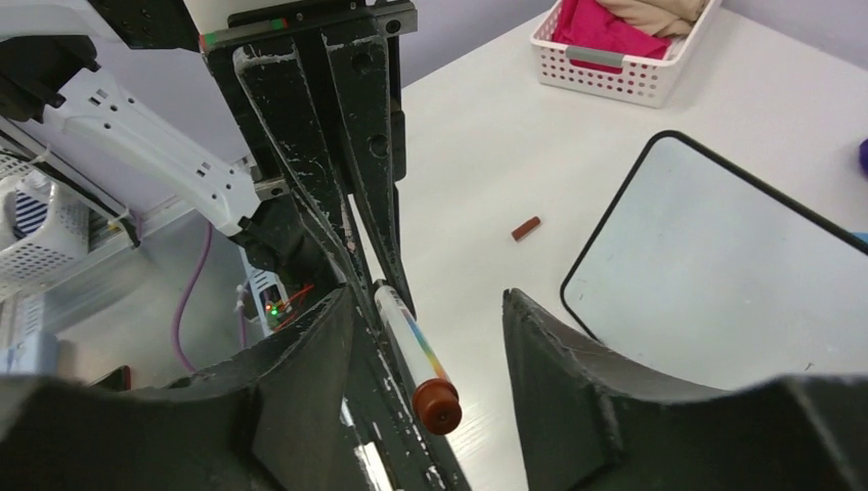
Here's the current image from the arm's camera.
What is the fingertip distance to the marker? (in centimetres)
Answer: around 5.3 cm
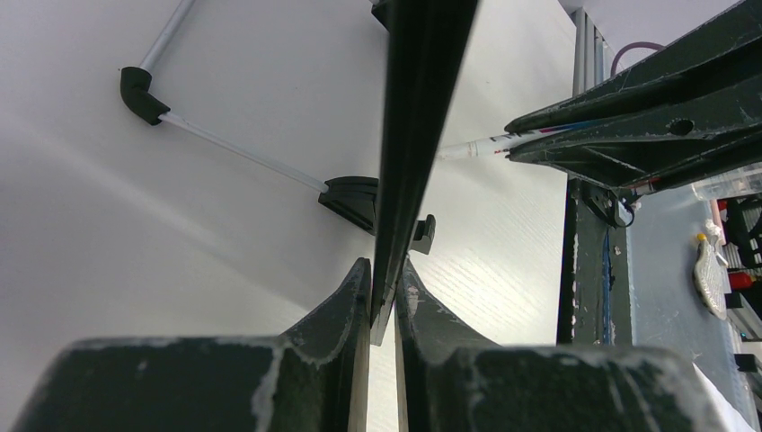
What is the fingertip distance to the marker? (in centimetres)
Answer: around 11.6 cm
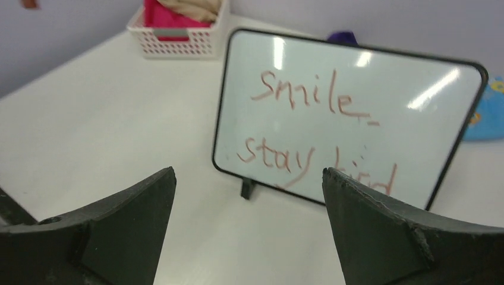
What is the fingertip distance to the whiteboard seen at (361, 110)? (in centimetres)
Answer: around 21.4 cm
